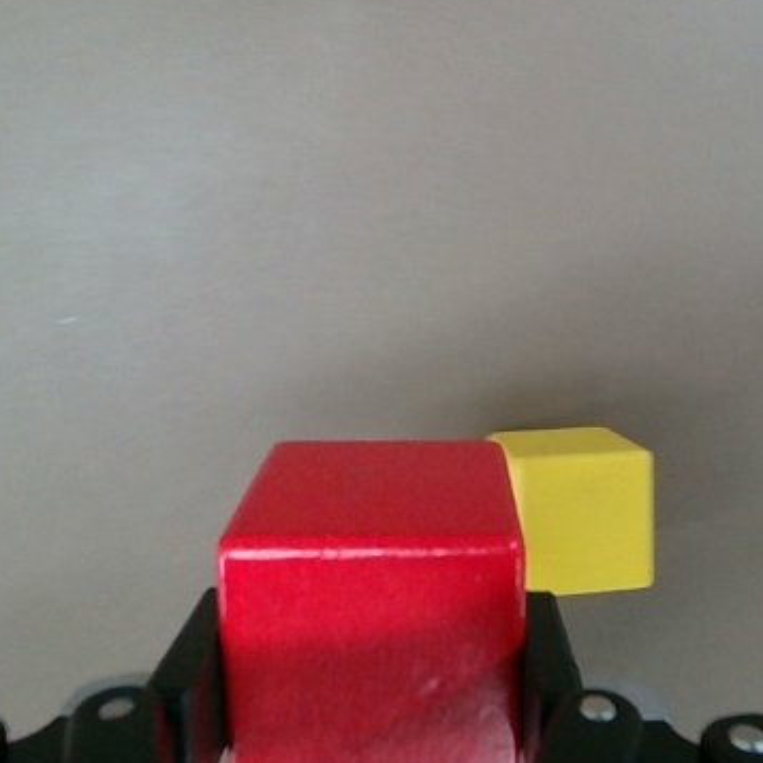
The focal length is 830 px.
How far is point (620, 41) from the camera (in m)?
0.32
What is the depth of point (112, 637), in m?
0.32
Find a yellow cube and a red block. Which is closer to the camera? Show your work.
Yellow cube: at (582, 481), depth ≈ 27.3 cm
Red block: at (372, 623), depth ≈ 13.4 cm
Compare the depths: 13.4 < 27.3
Closer to the camera: red block
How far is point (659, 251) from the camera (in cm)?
32.9
